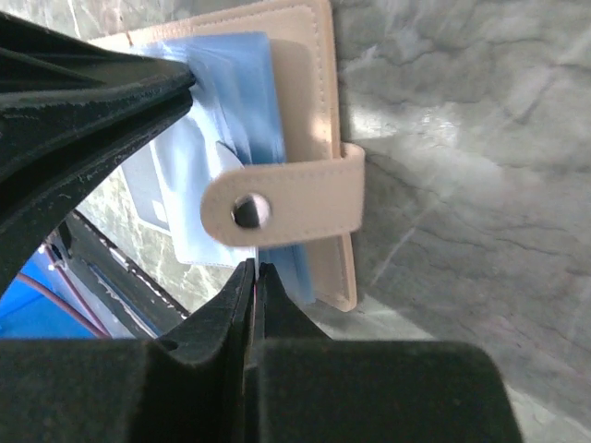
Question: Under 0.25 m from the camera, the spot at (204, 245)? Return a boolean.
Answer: true

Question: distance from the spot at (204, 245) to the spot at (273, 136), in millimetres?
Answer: 70 mm

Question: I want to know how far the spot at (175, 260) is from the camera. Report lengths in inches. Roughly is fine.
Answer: 10 in

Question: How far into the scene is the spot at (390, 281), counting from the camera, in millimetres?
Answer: 134 mm

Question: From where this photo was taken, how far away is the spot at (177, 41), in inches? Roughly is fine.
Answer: 6 in

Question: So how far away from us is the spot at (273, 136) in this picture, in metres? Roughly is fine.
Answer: 0.13 m

